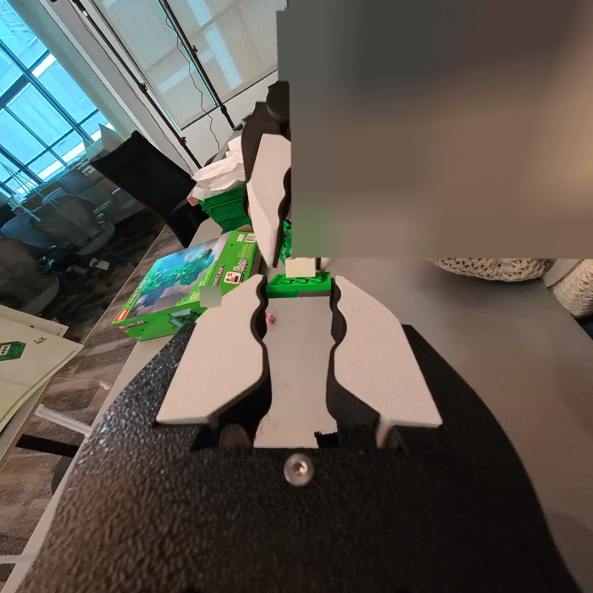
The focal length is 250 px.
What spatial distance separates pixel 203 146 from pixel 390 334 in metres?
4.721

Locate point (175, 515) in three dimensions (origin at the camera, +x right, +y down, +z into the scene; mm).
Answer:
(-21, 38, 43)

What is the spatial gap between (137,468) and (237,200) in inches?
26.60

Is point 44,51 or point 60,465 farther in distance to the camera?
point 44,51

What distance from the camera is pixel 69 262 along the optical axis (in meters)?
2.917

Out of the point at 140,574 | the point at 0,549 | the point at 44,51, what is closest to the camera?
the point at 140,574

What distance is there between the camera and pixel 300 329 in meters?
0.414

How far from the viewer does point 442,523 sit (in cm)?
4.3

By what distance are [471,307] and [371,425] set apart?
1.069 ft

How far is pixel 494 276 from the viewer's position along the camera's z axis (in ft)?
0.973

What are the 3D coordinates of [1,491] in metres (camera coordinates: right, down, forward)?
(-1.781, 1.174, 1.500)

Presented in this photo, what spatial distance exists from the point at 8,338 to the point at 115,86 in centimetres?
440.2

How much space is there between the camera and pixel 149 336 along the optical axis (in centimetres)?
57.9

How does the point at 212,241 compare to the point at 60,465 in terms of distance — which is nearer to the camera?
the point at 212,241

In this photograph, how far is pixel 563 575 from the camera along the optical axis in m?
0.041

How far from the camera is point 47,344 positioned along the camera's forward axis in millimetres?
345

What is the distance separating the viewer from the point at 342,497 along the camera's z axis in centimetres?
4.6

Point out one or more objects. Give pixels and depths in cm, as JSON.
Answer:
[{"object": "table", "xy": [449, 321], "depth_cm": 31.9}, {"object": "green set box", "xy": [179, 288], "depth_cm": 51.9}, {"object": "bright green plate", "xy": [296, 284], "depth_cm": 12.2}]
